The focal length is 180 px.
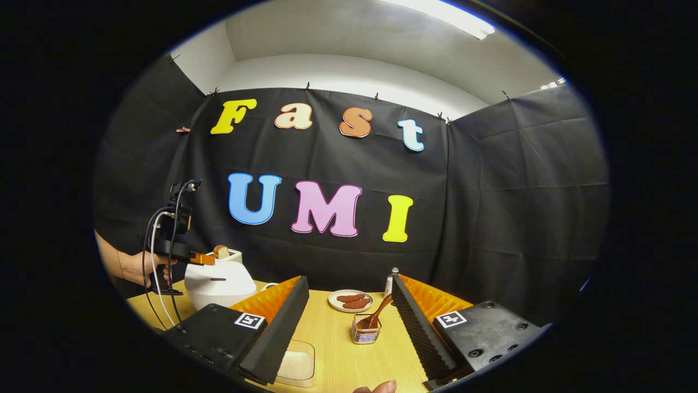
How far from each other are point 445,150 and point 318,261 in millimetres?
1287

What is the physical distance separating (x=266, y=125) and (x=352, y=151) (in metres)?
0.565

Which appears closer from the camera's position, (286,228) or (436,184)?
(286,228)

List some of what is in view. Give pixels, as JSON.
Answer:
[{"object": "wire chopstick holder", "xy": [364, 334]}, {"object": "rice cooker", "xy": [218, 284]}]

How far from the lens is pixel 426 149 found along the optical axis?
1.141m

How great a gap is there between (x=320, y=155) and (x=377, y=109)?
1.962 ft

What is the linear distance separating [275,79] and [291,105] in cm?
44.8

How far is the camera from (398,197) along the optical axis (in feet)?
3.382

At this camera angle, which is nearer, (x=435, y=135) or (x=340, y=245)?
(x=340, y=245)

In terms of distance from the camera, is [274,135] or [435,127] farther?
[435,127]

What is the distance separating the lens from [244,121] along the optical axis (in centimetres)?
84.8

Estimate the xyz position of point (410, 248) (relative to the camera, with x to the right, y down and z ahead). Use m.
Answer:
(0.382, 0.339, 1.020)

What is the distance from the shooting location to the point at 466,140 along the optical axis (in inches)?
42.02

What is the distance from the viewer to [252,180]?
0.851 m

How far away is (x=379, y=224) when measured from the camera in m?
0.989

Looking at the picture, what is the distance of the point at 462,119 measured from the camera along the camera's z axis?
1.126 metres

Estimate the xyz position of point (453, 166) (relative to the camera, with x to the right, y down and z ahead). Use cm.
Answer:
(78.6, -29.9, 113.6)

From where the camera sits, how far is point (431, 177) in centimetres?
110.9
